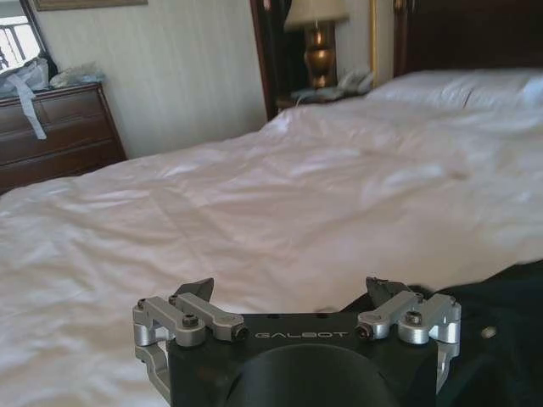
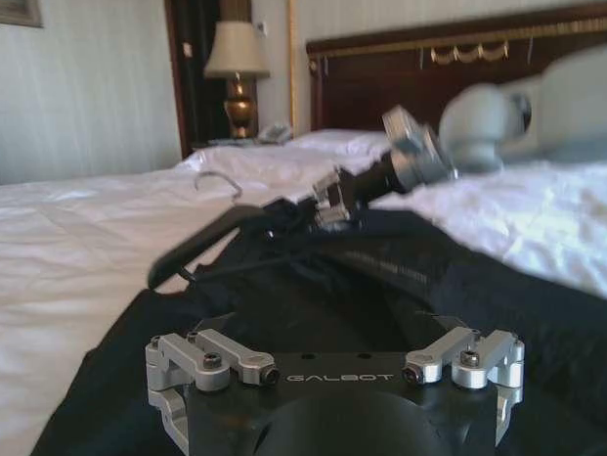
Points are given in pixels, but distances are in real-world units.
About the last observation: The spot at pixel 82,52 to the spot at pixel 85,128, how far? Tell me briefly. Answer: Around 0.59 m, point to point.
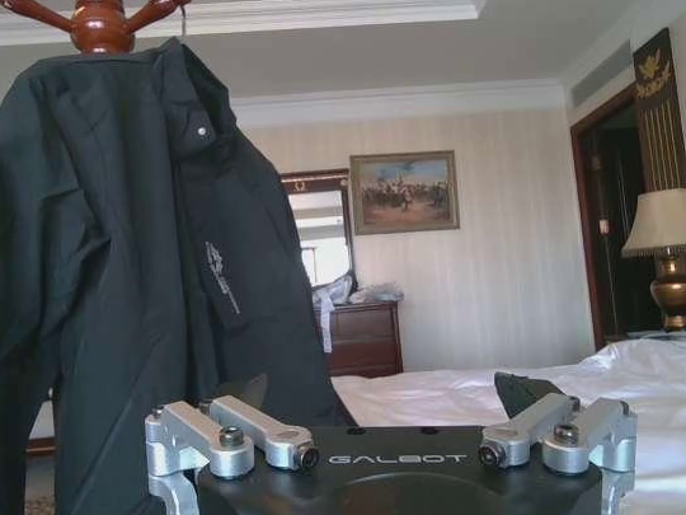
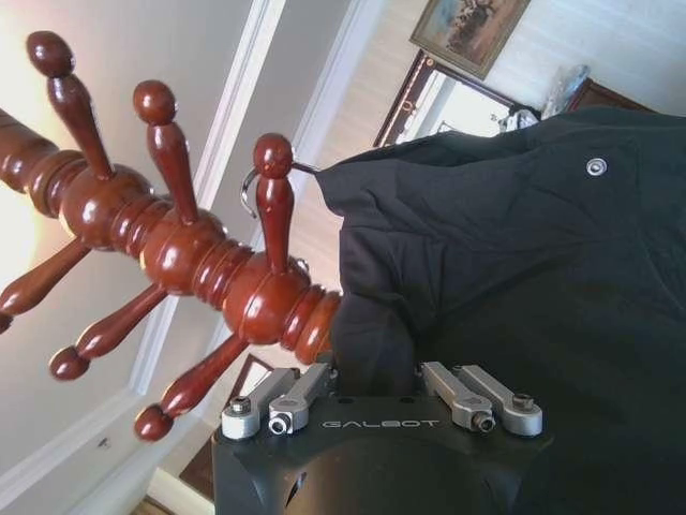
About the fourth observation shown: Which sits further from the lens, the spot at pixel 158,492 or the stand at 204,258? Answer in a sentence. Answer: The spot at pixel 158,492, it's more distant.
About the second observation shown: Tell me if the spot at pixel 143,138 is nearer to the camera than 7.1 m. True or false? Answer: True
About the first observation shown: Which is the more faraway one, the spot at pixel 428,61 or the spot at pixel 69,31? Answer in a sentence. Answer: My answer is the spot at pixel 69,31.
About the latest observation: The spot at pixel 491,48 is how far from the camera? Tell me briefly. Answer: Roughly 2.94 m.
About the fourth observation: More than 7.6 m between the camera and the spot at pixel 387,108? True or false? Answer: False
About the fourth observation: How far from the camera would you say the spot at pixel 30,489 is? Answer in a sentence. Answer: Its depth is about 2.51 m.
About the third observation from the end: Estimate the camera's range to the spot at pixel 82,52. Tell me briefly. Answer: About 3.04 m from the camera.
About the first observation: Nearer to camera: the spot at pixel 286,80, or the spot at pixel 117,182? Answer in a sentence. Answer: The spot at pixel 117,182 is closer to the camera.
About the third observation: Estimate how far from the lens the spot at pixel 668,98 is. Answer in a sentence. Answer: The spot at pixel 668,98 sits about 2.79 m away.
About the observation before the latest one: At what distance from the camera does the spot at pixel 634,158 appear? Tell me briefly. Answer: 3.55 m or so.
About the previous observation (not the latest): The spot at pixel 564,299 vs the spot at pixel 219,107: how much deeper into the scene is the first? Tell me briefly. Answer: Just about 3.11 m.
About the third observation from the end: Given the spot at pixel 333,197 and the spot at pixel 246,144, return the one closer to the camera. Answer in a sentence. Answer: The nearer one is the spot at pixel 333,197.
